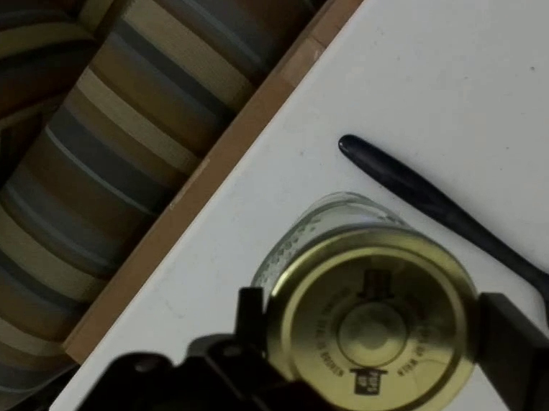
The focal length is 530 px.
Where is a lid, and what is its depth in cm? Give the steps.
Location: (373, 297)
Edges: (292, 261), (464, 383)
Apparent size = √((464 - 292)² + (383 - 261)²) = 211 px
Physical size ≈ 6.2 cm
Distance = focal length · physical size / apparent size = 530 · 6.2 / 211 = 15.6 cm
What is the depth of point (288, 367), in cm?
15.6
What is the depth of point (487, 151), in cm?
33.6
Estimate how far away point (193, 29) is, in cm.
38.1
